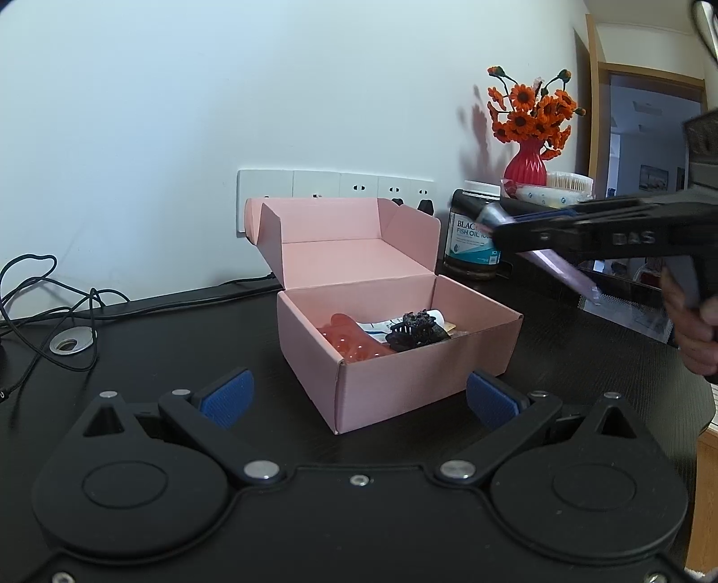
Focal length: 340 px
camera to the desk seen at (157,350) longer than camera to the surface at (179,248)? Reply YES or NO. NO.
How far away from the viewer does the surface at (313,381) sit? Reply in plain English. Maybe 21.9 centimeters.
Range to the surface at (151,106)? Reply in plain English. Roughly 31.4 centimeters from the viewpoint.
Tell me how far into the scene the surface at (533,35) sits, measured from the camera. Reply in plain English. Estimated at 79.9 centimeters.
